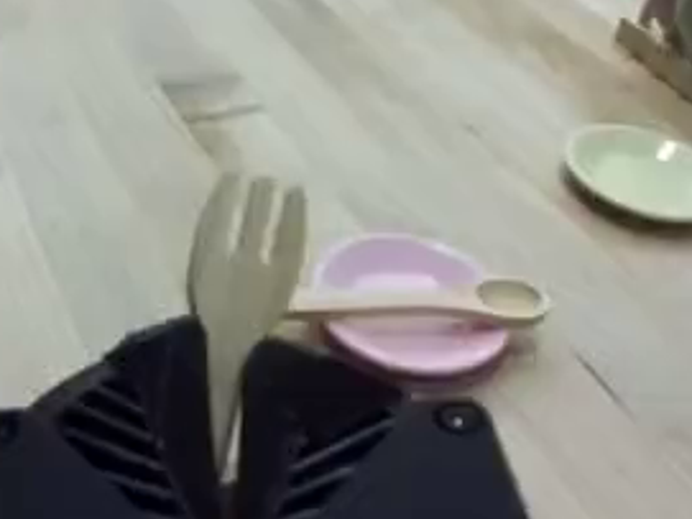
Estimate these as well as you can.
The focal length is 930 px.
sensor-to-pixel (637, 57) distance:
61 cm.
sensor-to-plate at (414, 346) distance:
36 cm.
camera range to pixel (162, 259):
38 cm.
depth separation pixel (65, 471) to pixel (639, 31):
46 cm.
